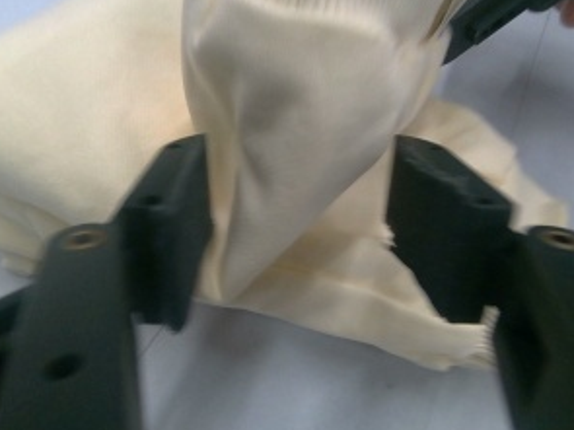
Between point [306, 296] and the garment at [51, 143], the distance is 86 millimeters.
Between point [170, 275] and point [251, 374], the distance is 77 millimeters.
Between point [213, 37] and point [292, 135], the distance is 25 millimeters.
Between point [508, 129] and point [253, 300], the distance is 182 millimeters.
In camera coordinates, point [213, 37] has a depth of 84 millimeters.
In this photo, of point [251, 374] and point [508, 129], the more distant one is point [508, 129].
